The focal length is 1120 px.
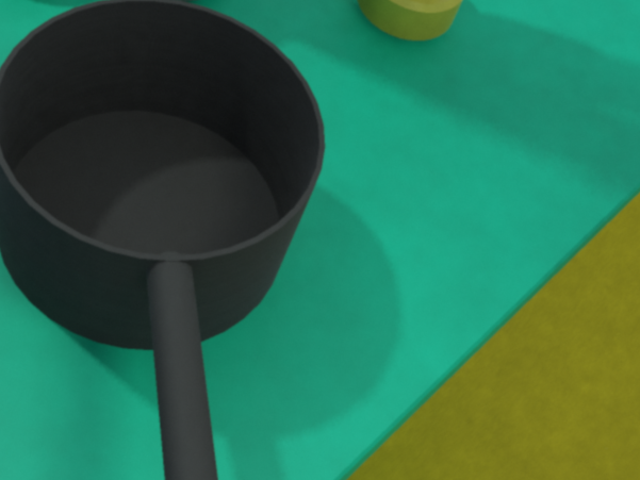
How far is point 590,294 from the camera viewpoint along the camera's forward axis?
63.42 inches

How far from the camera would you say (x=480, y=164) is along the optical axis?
28.67 inches

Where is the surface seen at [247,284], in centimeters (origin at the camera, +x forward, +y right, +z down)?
(58.1, -3.7, 2.3)

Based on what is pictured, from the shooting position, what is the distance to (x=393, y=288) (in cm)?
65.9

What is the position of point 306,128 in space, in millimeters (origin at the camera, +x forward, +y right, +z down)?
(608, -8, -61)

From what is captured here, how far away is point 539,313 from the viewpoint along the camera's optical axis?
5.157 ft

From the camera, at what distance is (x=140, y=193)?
65.1 cm

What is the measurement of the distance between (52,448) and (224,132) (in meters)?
0.223

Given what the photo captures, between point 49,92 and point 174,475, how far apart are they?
26.9cm

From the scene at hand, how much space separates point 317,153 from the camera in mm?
581

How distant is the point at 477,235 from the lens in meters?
0.695

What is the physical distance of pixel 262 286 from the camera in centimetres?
60.7

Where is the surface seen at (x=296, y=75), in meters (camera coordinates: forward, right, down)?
(0.605, -0.013, -0.089)

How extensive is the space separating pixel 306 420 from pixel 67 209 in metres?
0.180

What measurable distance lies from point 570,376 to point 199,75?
3.287 feet

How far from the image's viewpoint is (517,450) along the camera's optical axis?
144.4 centimetres
